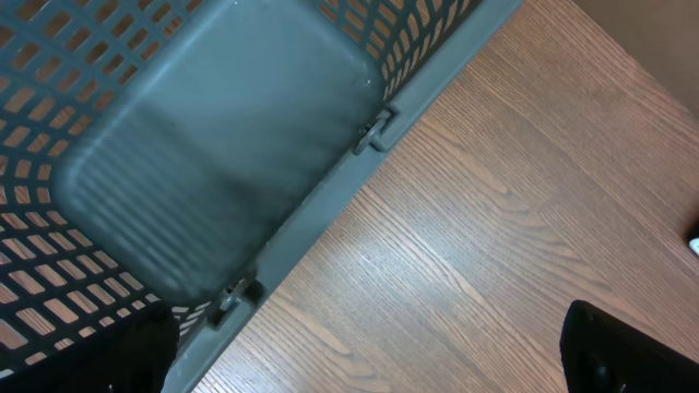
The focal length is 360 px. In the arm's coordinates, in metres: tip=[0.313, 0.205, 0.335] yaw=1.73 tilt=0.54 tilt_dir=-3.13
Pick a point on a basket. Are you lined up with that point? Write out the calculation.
Basket: pixel (204, 119)
Going straight down, the gripper lands at: (326, 245)
Gap right in the image ≈ -0.151 m
Gap up in the image ≈ 0.153 m
Image right, in the arm's axes = (cos(yaw), sin(yaw)) = (cos(1.73), sin(1.73)) = (-0.159, 0.987)
Image up, in the arm's axes = (-sin(yaw), cos(yaw)) = (-0.987, -0.159)
Move = gap right · image right + gap up · image up = -0.151 · (-0.159, 0.987) + 0.153 · (-0.987, -0.159) = (-0.127, -0.173) m
Goal = tip + move = (0.313, 0.205) + (-0.127, -0.173) = (0.186, 0.032) m
Distance to move = √((-0.127)² + (-0.173)²) = 0.215 m
Lined up (within 0.02 m)? 0.215 ≥ 0.02, so no
